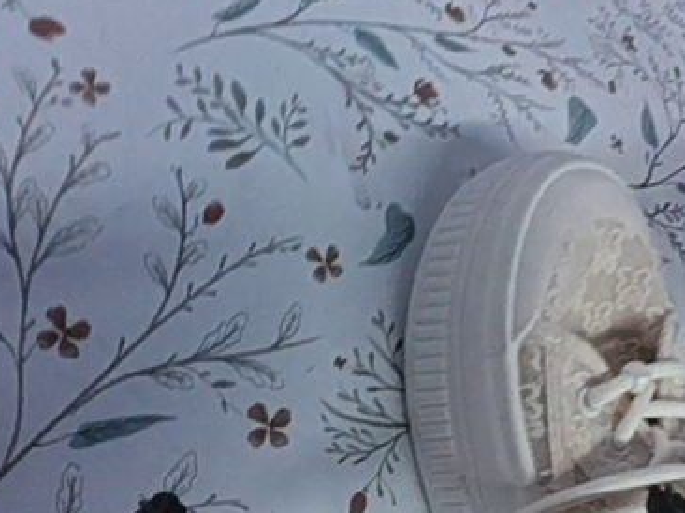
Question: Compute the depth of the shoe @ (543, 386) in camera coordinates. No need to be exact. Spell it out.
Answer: seven inches

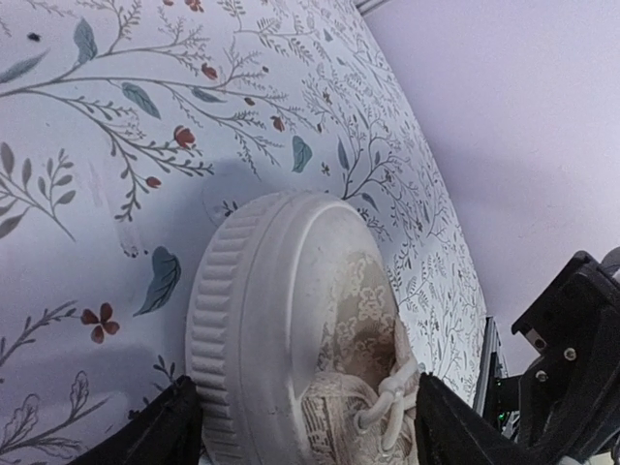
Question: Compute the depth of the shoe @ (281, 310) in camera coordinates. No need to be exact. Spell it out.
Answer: four inches

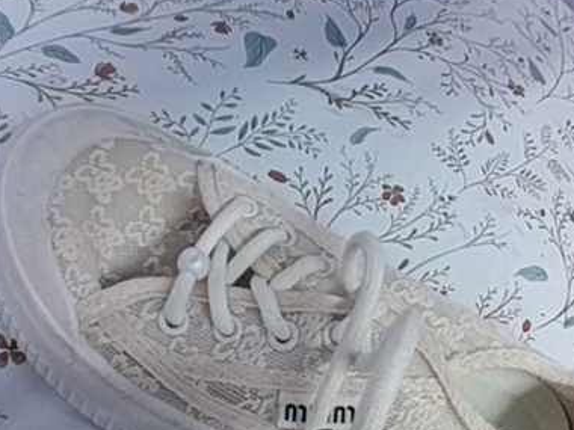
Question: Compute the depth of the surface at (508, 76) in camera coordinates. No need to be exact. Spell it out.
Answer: fifteen inches

